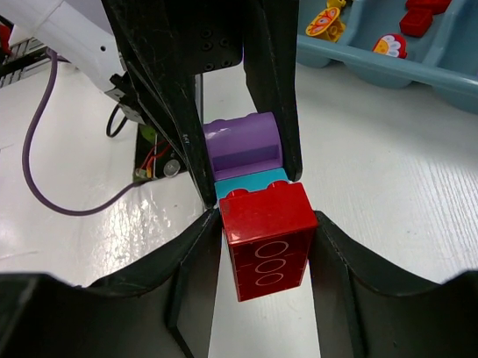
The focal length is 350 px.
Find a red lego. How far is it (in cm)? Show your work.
Position in the image: (270, 223)
Edge pixels: (229, 247), (315, 229)
Size in the image = √((315 − 229)² + (247 − 229)²) = 88 px
Physical size ≈ 3.1 cm
Distance from the camera = focal length × physical size / size in the image = 350 × 3.1 / 88 = 12.3 cm
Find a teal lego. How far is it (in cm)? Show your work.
Position in the image: (253, 182)
Edge pixels: (216, 190), (286, 174)
Size in the image = √((286 − 216)² + (190 − 174)²) = 72 px
Physical size ≈ 3.0 cm
Distance from the camera = focal length × physical size / size in the image = 350 × 3.0 / 72 = 14.6 cm
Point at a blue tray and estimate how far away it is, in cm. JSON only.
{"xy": [445, 60], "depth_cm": 42.1}
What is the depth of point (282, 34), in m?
0.139
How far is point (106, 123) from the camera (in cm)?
66.0
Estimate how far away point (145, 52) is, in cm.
12.5
